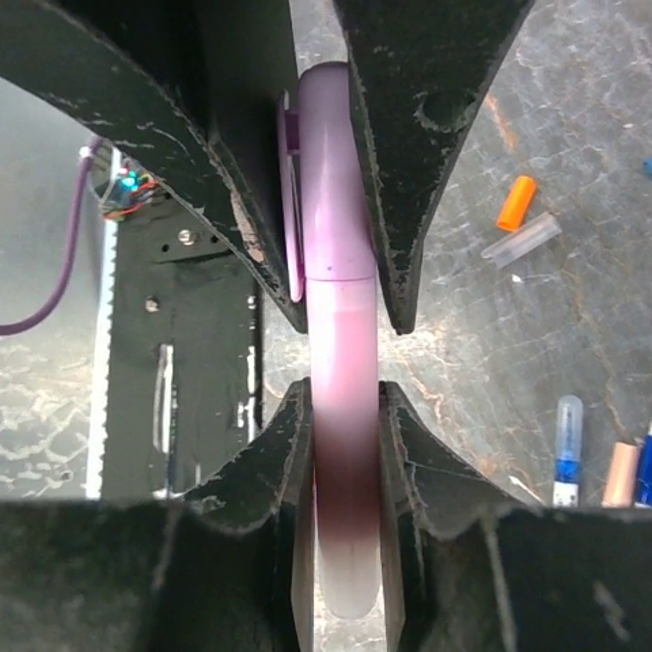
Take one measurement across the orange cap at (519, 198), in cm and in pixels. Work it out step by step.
Actual size ≈ 3.3 cm
Opposite edges: (505, 231), (529, 176)
Size in pixels = sqrt((529 - 505)^2 + (231 - 176)^2) = 60 px
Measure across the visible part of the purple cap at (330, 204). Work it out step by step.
Actual size ≈ 3.8 cm
Opposite edges: (312, 68), (341, 279)
Size in pixels = sqrt((341 - 312)^2 + (279 - 68)^2) = 213 px
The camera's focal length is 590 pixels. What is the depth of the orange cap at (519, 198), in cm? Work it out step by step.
Distance from the camera = focal length * actual size / size in pixels = 590 * 3.3 / 60 = 32.5 cm
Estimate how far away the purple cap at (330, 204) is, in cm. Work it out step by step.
Distance from the camera = focal length * actual size / size in pixels = 590 * 3.8 / 213 = 10.5 cm
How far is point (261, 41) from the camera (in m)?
0.111
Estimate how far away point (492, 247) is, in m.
0.334
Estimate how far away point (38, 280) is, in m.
0.453
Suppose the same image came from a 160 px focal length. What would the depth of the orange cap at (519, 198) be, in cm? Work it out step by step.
Distance from the camera = focal length * actual size / size in pixels = 160 * 3.3 / 60 = 8.8 cm
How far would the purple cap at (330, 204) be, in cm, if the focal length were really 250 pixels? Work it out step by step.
Distance from the camera = focal length * actual size / size in pixels = 250 * 3.8 / 213 = 4.5 cm
